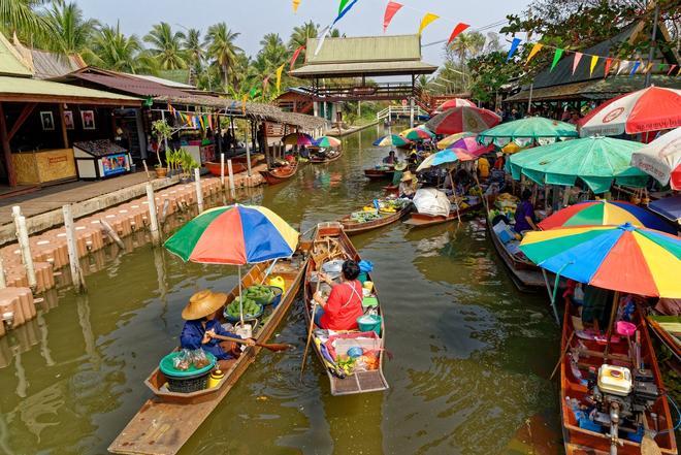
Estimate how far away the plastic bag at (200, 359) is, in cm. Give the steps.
Opposite edges: (196, 349), (203, 367)
Actual span ≈ 28.3 cm
Span in the image = √((203 − 196)² + (367 − 349)²) = 19 px
Focal length ≈ 460 px
Distance = focal length × actual span ÷ span in the image = 460 × 28.3 ÷ 19 = 685.2 cm
